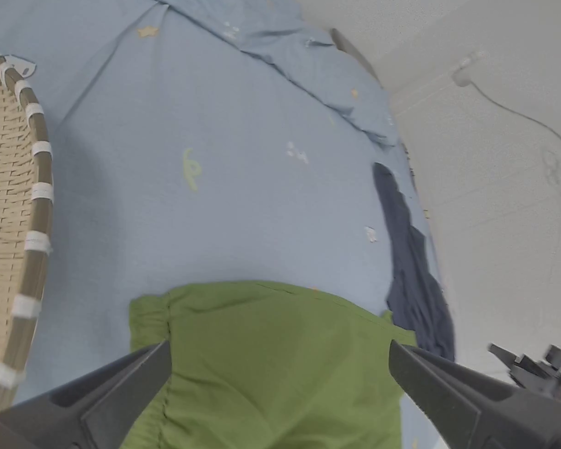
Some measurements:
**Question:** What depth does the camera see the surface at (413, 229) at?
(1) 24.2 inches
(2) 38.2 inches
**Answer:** 1

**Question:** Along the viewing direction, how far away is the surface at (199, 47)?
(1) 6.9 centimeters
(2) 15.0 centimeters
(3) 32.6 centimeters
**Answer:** 3

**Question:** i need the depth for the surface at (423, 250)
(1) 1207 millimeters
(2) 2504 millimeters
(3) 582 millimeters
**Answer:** 3

